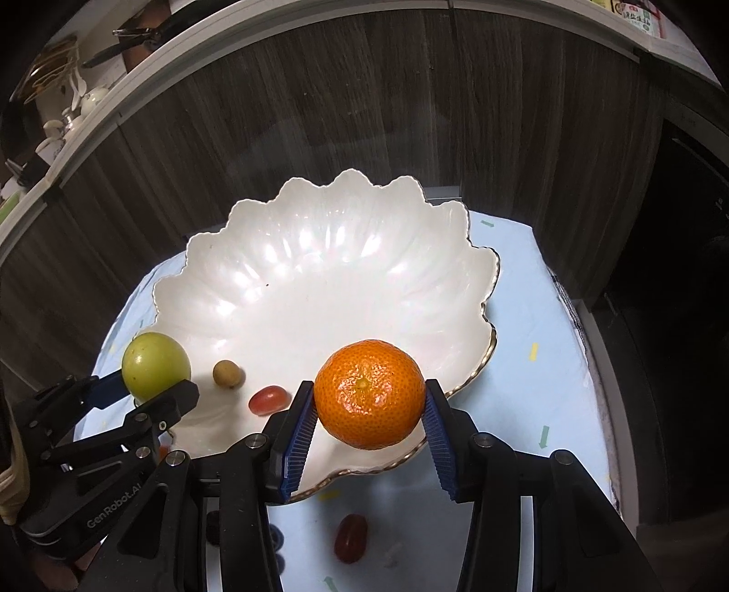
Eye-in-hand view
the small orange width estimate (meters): 0.04
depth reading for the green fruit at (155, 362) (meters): 0.12
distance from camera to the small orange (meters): 0.10
